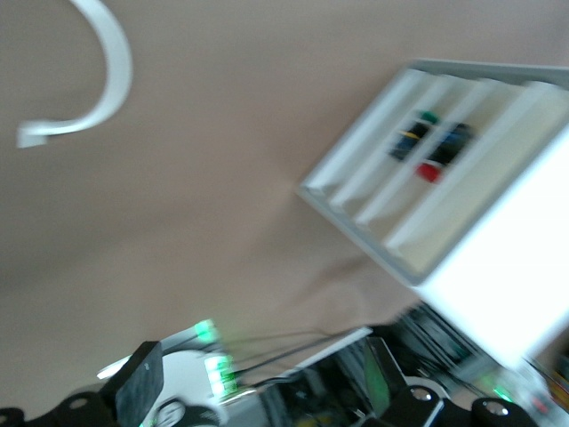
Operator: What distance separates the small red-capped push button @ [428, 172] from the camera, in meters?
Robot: It's 0.433m away.
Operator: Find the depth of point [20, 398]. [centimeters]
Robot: About 55.1cm.
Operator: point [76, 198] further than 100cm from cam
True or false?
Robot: False.
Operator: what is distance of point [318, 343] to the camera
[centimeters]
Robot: Approximately 79.0cm.
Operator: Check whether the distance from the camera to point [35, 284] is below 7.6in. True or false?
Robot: False.
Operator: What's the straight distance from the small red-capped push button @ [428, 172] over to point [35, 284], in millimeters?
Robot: Roughly 556mm in a straight line.
